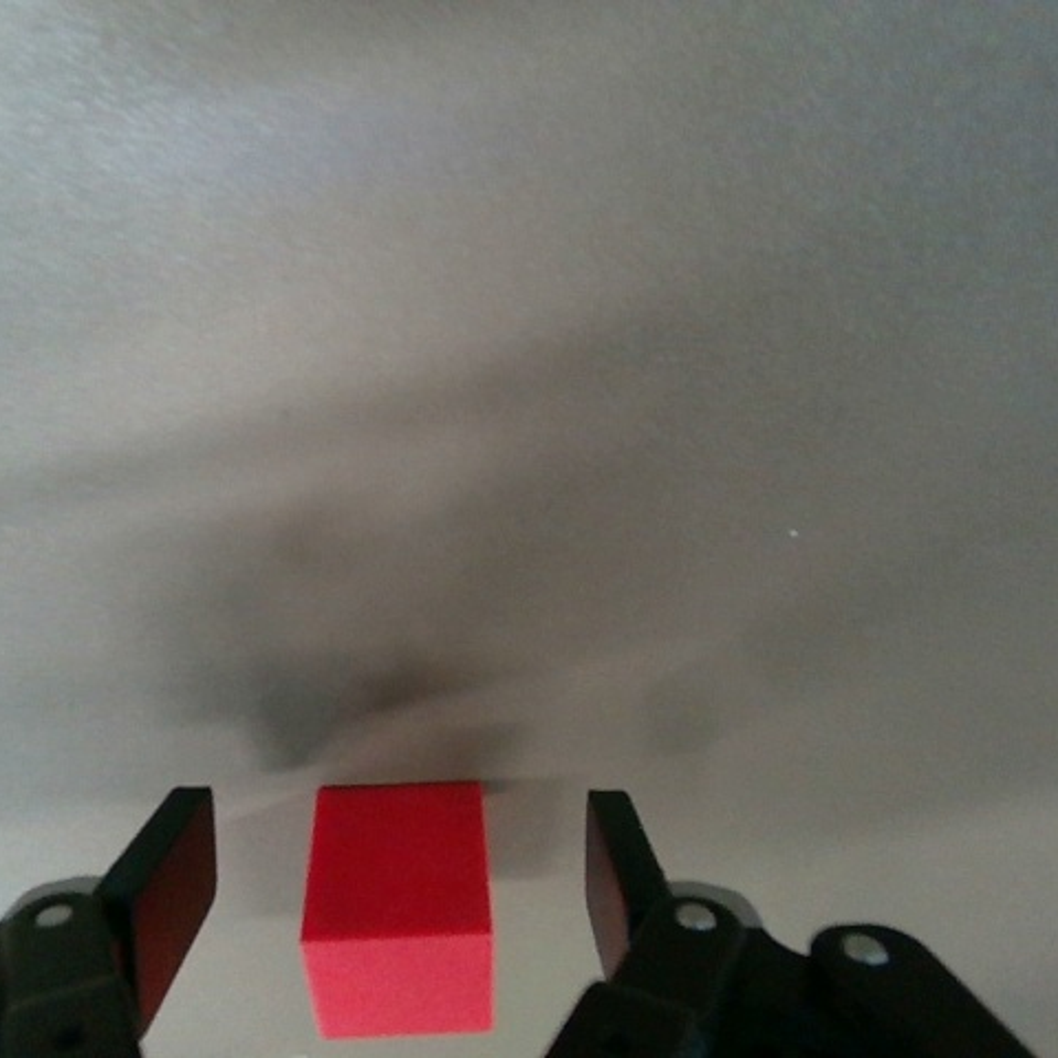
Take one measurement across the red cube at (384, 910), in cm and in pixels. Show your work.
Actual span ≈ 3.2 cm
Endpoints: (306, 914), (489, 906)
Apparent span = √((489 - 306)² + (914 - 906)²) = 183 px
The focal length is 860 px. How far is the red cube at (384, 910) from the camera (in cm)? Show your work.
Depth = focal length · actual span / apparent span = 860 · 3.2 / 183 = 15.0 cm
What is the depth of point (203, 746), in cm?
16.8
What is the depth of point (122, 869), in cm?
12.5
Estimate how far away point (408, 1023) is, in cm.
15.4
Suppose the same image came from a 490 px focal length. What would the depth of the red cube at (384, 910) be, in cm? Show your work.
Depth = focal length · actual span / apparent span = 490 · 3.2 / 183 = 8.6 cm
